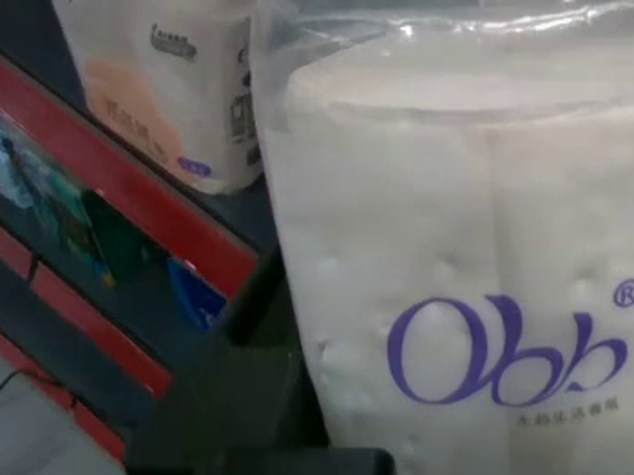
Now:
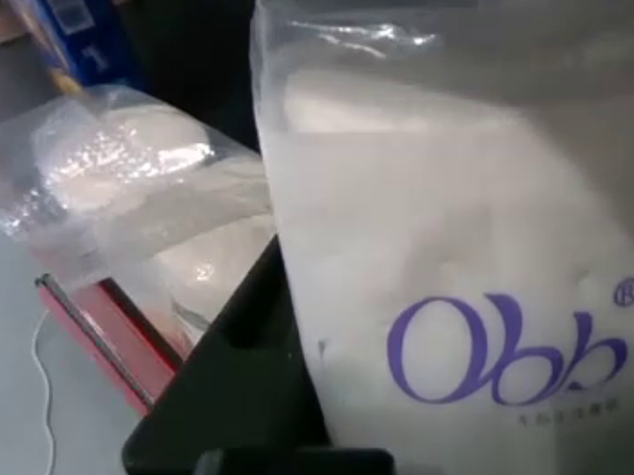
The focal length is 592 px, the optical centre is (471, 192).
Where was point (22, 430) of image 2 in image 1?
out of view
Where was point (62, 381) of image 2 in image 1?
out of view
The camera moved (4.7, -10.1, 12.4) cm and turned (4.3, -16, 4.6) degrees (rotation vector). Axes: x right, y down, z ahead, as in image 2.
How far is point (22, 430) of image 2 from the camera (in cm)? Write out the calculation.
Match in image 1: out of view, so can't triangulate
Estimated depth: about 130.4 cm
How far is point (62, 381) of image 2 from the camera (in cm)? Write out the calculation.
Match in image 1: out of view, so can't triangulate
Estimated depth: about 137.8 cm
